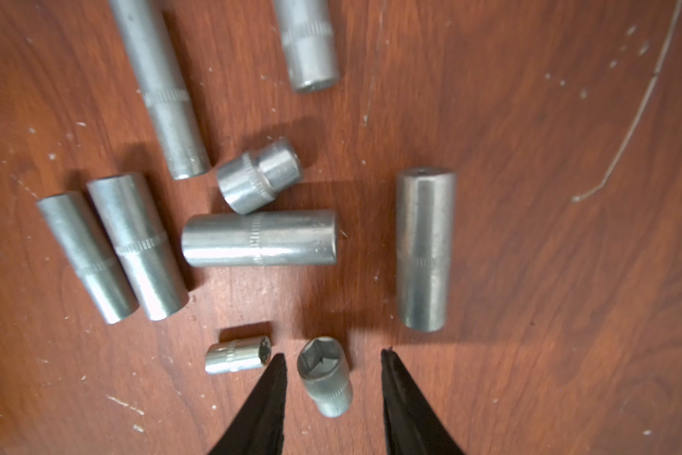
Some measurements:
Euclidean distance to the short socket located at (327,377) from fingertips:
9 millimeters
